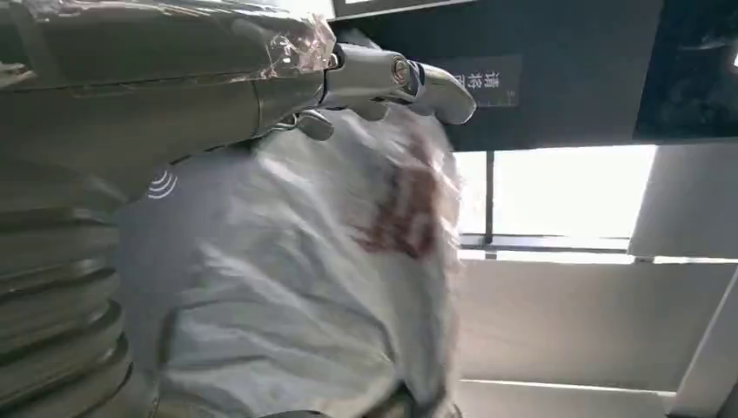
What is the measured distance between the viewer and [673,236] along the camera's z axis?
224.3 cm

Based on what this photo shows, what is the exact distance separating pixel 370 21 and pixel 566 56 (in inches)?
7.21

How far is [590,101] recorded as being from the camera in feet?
1.128

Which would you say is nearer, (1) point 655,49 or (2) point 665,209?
(1) point 655,49

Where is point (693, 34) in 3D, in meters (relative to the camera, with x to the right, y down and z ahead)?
(0.258, -0.143, 0.299)

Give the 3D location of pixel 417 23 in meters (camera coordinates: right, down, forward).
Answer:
(0.039, -0.176, 0.348)

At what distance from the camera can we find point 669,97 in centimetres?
32.5

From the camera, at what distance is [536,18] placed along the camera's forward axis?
0.322 metres

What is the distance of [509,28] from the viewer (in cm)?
33.1

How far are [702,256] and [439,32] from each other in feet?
9.031

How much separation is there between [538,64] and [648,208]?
238.8cm

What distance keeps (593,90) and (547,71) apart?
4.5 centimetres

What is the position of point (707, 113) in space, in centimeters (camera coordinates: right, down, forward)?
(29.3, -8.6, 32.4)

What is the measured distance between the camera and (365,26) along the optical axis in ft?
1.187

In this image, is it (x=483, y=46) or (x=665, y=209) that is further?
(x=665, y=209)

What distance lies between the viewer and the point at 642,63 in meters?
0.318

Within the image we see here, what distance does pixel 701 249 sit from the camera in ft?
7.326

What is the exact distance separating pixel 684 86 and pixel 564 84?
96 millimetres

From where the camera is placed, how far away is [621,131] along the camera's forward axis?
0.349m

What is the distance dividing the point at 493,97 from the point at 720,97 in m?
0.187
